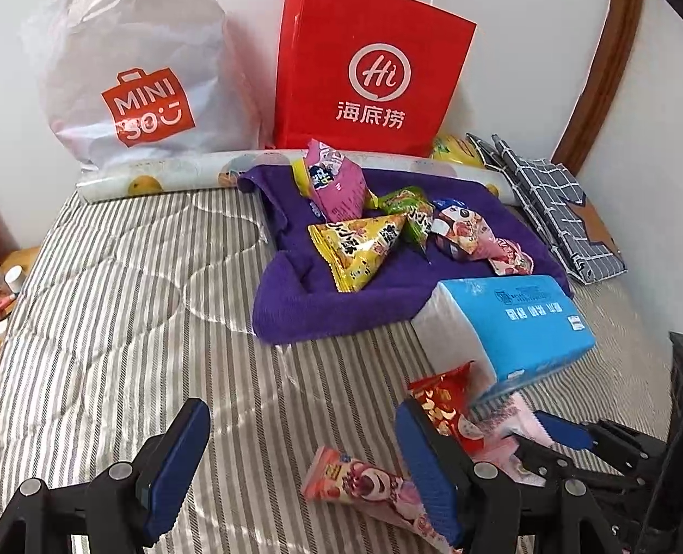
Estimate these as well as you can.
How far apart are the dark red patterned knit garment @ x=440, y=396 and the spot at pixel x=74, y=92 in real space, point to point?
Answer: There isn't a dark red patterned knit garment in this view.
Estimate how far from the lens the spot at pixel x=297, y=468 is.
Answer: ~6.8 in
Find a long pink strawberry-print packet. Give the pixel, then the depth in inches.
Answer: x=363, y=484, 6.1 in
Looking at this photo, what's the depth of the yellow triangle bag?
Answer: ~10.8 in
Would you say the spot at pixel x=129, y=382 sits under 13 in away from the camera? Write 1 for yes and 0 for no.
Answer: 1
